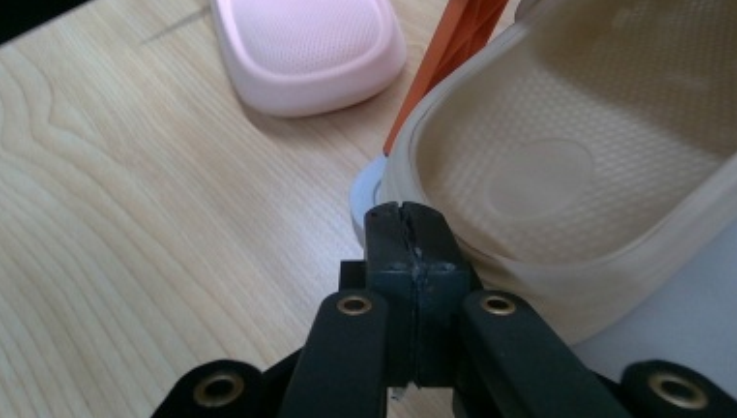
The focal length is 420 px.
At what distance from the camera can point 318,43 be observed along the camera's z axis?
0.637 ft

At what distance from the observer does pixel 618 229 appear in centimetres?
11.5

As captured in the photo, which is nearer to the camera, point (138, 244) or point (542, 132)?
point (542, 132)

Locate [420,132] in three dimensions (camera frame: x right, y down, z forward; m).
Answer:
(0.015, -0.021, 0.118)

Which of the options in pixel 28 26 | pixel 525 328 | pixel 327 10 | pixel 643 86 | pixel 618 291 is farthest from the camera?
pixel 28 26

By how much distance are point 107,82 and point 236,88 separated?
0.284ft

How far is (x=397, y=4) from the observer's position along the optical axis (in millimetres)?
254

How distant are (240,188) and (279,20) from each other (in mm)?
86

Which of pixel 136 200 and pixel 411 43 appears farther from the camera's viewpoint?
pixel 411 43

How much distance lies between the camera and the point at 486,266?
0.084m

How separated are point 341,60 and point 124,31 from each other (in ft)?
0.536

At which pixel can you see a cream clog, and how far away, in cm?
(596, 167), 13.1 cm

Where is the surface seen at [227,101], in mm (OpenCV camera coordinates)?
(-74, -56, 220)

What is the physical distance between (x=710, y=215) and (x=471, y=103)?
67 mm

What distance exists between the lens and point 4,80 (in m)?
0.244

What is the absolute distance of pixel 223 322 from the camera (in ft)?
0.512

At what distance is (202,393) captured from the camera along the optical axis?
5.5 centimetres

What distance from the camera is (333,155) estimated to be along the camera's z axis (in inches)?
7.66
